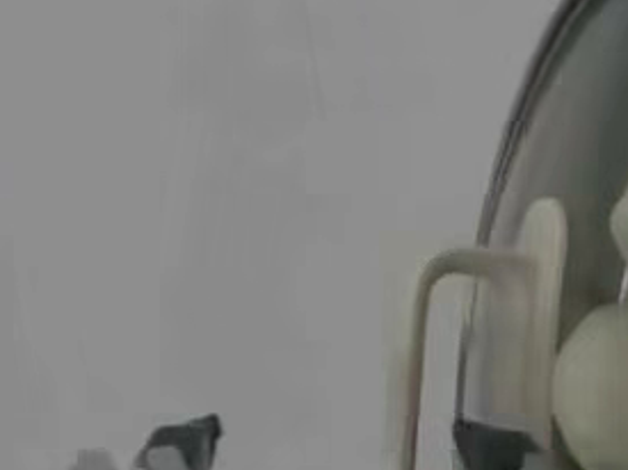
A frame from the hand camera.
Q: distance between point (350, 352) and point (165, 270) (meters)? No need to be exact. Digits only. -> 0.15
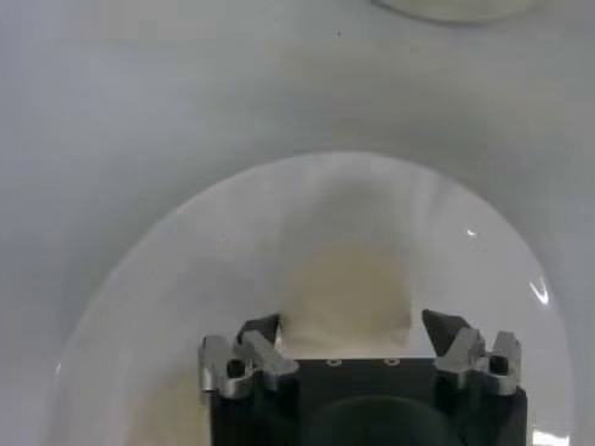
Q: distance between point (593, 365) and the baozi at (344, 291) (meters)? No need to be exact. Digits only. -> 0.22
